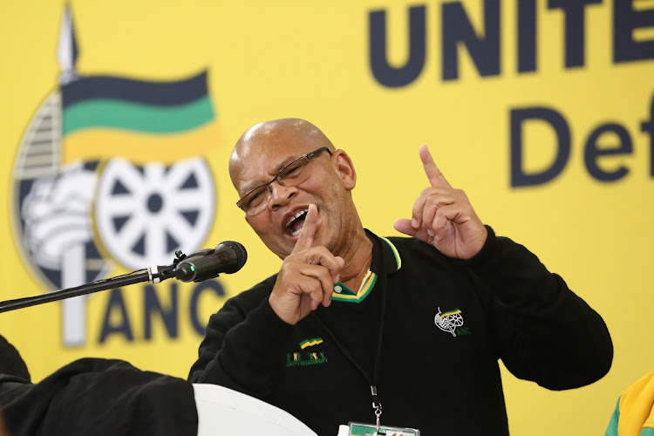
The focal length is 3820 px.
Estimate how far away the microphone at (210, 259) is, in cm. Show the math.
Edge pixels: (172, 271), (247, 252)
Real size across the line of sight ~ 9.6 cm
Apparent size = sqrt((247 - 172)**2 + (271 - 252)**2) = 77 px
Distance = focal length * real size / apparent size = 3820 * 9.6 / 77 = 476.3 cm
